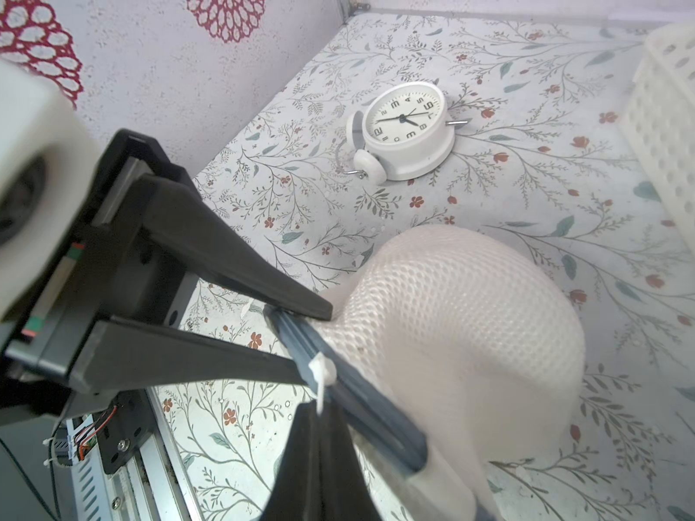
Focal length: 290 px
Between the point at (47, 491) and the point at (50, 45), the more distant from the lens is the point at (50, 45).
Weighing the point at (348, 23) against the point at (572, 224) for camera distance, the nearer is the point at (572, 224).
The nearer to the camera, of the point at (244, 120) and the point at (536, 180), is the point at (536, 180).
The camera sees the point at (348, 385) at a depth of 4.0 inches.
